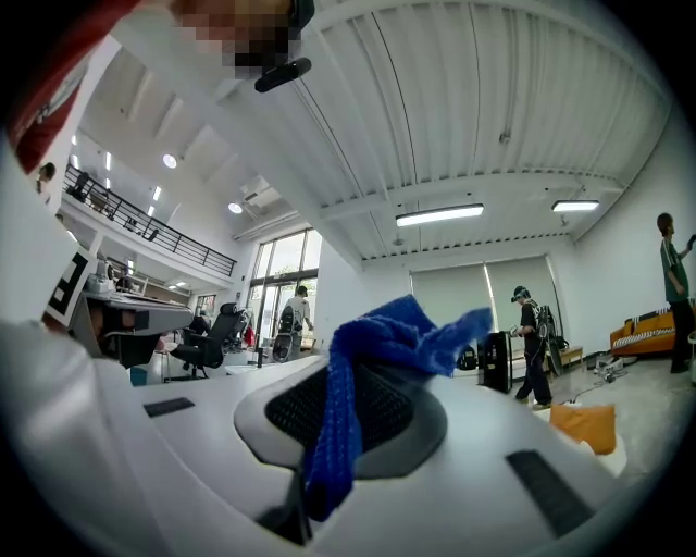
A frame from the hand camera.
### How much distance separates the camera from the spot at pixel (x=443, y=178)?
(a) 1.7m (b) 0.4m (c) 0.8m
a

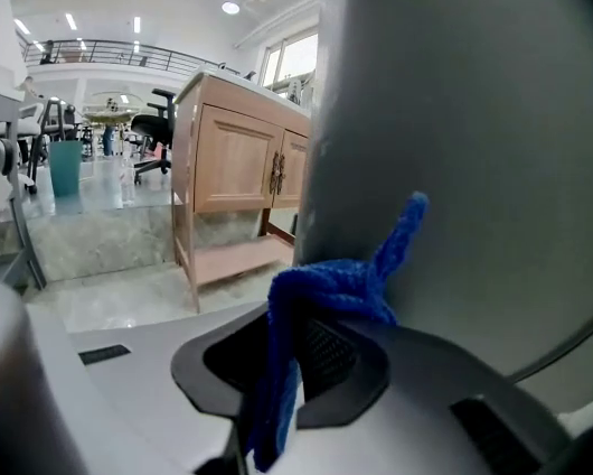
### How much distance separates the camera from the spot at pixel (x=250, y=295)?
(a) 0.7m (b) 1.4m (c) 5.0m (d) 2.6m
a

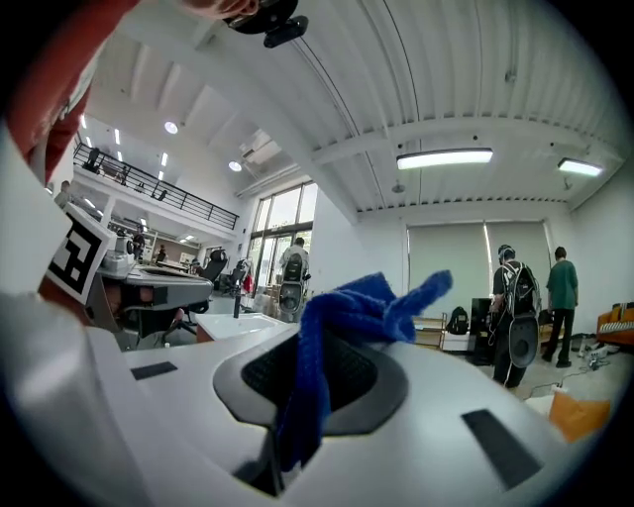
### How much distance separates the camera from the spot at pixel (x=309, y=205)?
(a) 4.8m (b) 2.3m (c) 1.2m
a

